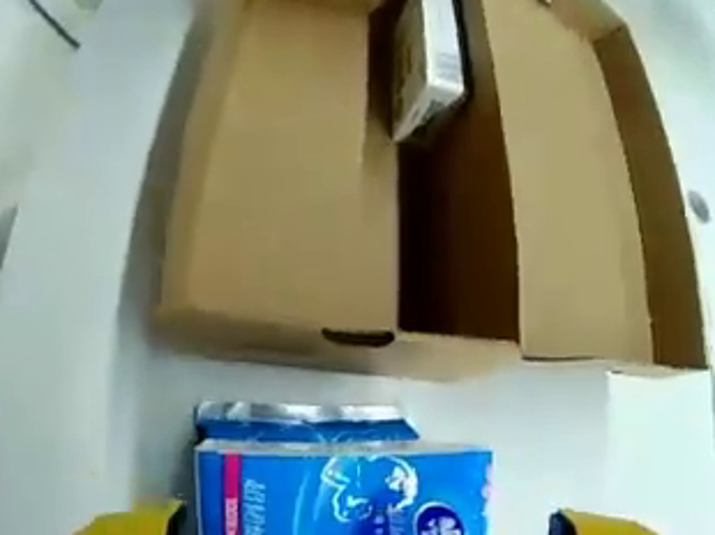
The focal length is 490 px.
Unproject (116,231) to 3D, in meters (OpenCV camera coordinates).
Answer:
(-0.142, -0.023, 0.262)

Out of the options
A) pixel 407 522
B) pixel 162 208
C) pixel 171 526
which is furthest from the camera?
pixel 162 208

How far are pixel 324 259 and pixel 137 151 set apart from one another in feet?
0.459

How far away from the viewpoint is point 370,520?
0.129 metres

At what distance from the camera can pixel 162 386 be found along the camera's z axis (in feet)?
0.792

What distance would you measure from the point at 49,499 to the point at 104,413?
0.197ft

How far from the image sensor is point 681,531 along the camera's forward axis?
30.3 cm

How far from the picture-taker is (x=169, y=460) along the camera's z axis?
22.9 cm

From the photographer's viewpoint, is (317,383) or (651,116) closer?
(317,383)

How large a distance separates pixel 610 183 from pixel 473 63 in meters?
0.124

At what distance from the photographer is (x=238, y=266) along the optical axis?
0.893 feet

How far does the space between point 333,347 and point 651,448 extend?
0.965ft

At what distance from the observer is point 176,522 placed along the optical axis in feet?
0.289

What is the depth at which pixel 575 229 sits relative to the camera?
255 mm

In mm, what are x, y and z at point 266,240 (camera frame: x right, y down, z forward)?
(-53, -16, 282)

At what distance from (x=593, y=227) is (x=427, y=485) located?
20.2 centimetres

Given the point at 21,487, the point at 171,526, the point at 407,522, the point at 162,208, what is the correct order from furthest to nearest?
the point at 162,208 > the point at 21,487 > the point at 407,522 > the point at 171,526

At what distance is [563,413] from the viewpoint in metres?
0.305

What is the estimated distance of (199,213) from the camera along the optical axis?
0.904ft

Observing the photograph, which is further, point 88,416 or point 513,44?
point 513,44

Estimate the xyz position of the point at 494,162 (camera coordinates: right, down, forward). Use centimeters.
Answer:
(7.2, -5.6, 24.7)

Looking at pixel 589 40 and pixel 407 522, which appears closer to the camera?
pixel 407 522

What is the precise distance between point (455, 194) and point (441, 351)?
119 millimetres
